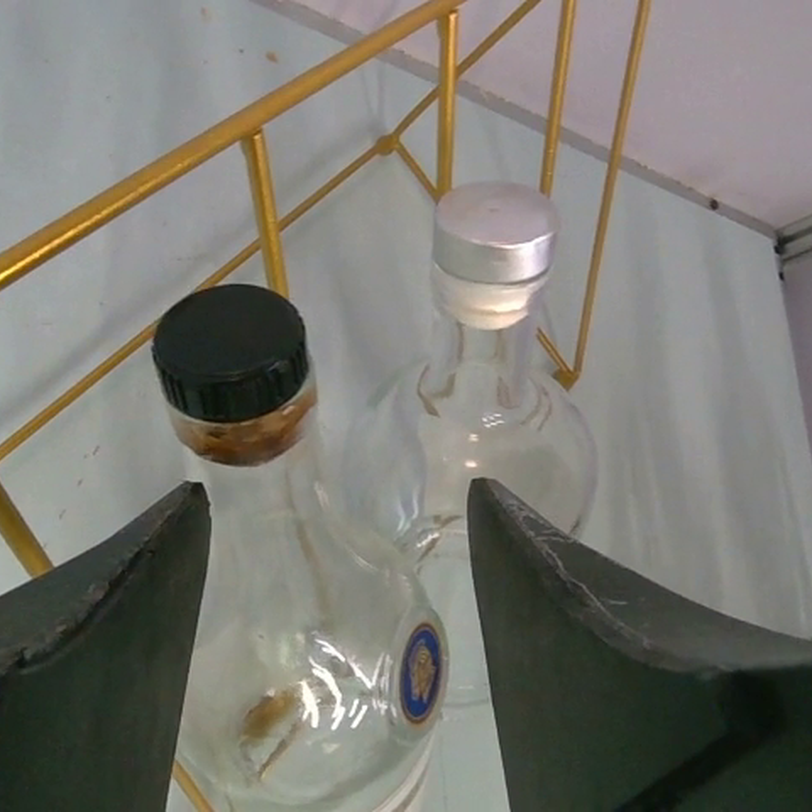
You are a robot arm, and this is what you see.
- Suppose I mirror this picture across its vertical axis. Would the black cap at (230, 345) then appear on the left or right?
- right
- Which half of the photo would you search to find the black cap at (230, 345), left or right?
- left
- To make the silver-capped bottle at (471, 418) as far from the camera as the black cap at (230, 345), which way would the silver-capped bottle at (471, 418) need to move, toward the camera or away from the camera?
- toward the camera
